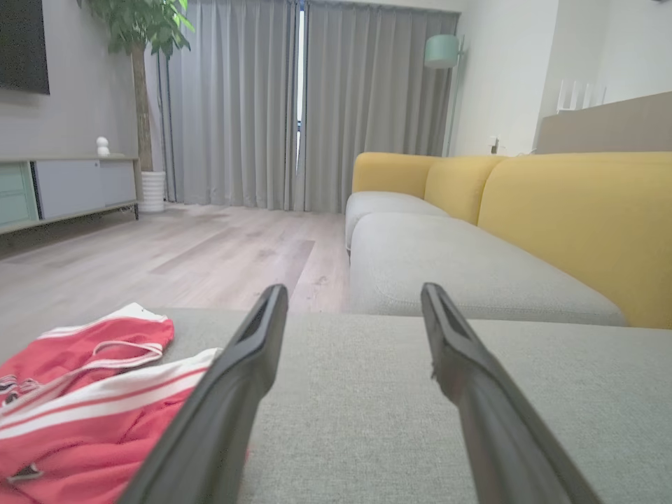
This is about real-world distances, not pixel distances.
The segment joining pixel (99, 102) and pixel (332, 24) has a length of 225 centimetres.
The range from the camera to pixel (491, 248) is 104 centimetres.
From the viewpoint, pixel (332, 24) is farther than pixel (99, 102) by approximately 67 centimetres.
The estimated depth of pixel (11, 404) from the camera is 23 centimetres.
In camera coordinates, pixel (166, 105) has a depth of 369 centimetres.
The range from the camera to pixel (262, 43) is 354 centimetres.
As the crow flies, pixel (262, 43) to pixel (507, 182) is 314 centimetres.
